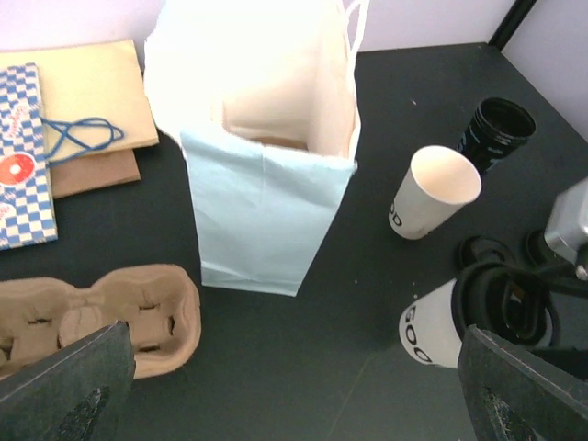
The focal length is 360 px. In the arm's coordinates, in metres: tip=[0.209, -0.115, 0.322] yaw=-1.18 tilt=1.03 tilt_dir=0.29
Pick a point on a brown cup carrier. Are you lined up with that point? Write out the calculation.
Brown cup carrier: pixel (46, 314)
Going straight down, the gripper lands at: (246, 424)
Offset right in the image ≈ -0.212 m
Offset up in the image ≈ 0.091 m
Image right, in the arm's axes = (cos(yaw), sin(yaw)) = (cos(-1.18), sin(-1.18)) = (0.381, -0.925)
Image up, in the arm's axes = (-sin(yaw), cos(yaw)) = (0.925, 0.381)
Move = offset right × image right + offset up × image up = -0.212 × (0.381, -0.925) + 0.091 × (0.925, 0.381) = (0.003, 0.231) m
Goal = tip + move = (0.209, -0.115) + (0.003, 0.231) = (0.212, 0.116) m
Distance to move = √(0.003² + 0.231²) = 0.231 m
Lined up (within 0.02 m)? 0.231 ≥ 0.02, so no
